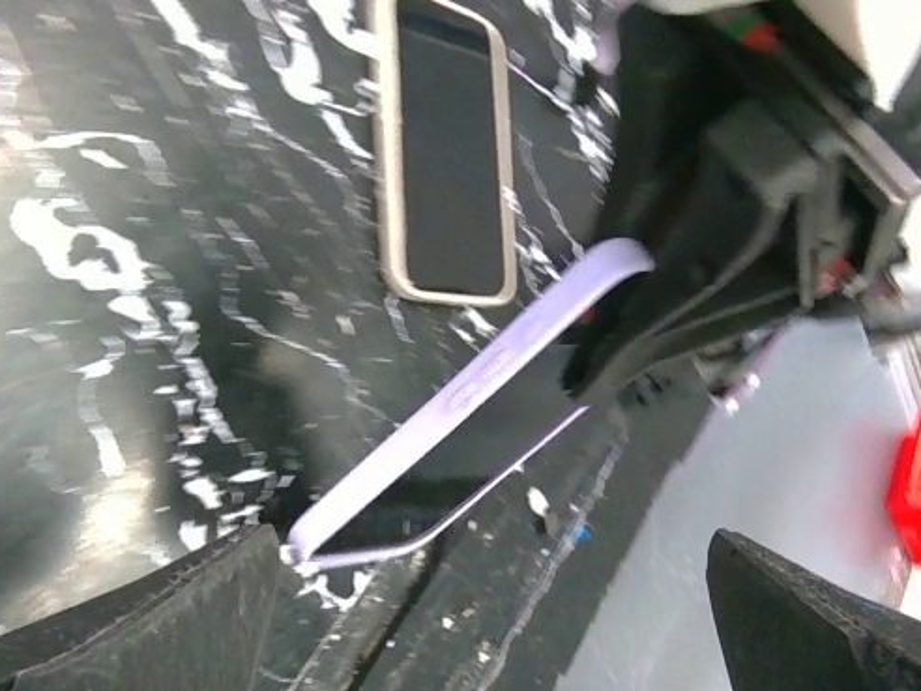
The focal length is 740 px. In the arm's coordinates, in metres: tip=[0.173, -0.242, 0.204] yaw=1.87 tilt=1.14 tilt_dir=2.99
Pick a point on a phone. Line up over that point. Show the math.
Phone: at (442, 122)
Spot straight below the gripper: (164, 525)
Gap right in the image ≈ 0.117 m
Gap up in the image ≈ 0.200 m
Image right, in the arm's axes = (cos(yaw), sin(yaw)) = (cos(1.87), sin(1.87)) = (-0.295, 0.956)
Image up, in the arm's axes = (-sin(yaw), cos(yaw)) = (-0.956, -0.295)
Move = gap right × image right + gap up × image up = 0.117 × (-0.295, 0.956) + 0.200 × (-0.956, -0.295) = (-0.226, 0.053) m
Goal = tip + move = (0.173, -0.242) + (-0.226, 0.053) = (-0.053, -0.189) m
Length of the move = √((-0.226)² + 0.053²) = 0.232 m
Lined up already (within 0.02 m)? 0.232 ≥ 0.02, so no
